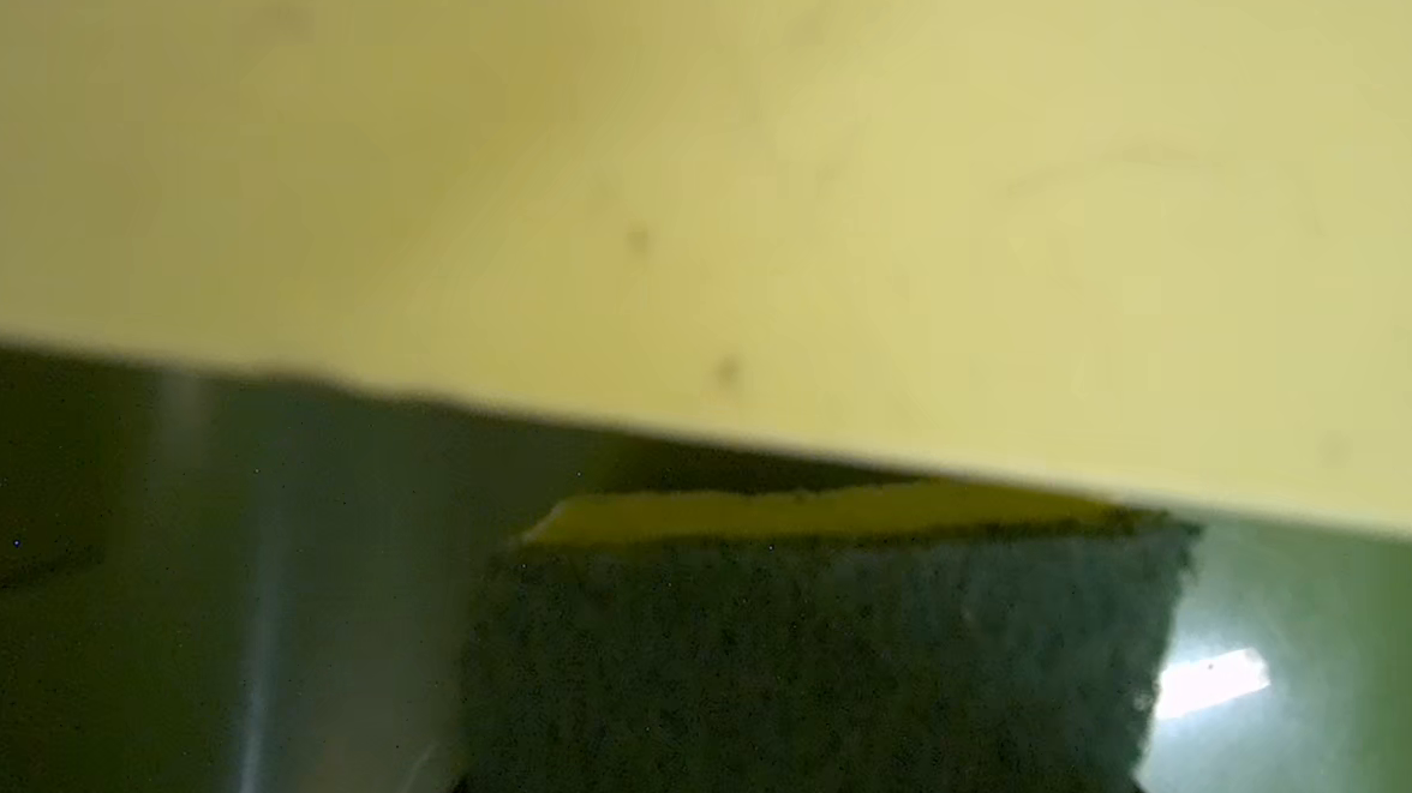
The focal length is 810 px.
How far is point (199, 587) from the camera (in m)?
0.092
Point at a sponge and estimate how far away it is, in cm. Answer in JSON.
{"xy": [813, 706], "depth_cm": 6.6}
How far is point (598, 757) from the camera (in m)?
0.066
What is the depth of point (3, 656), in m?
0.075
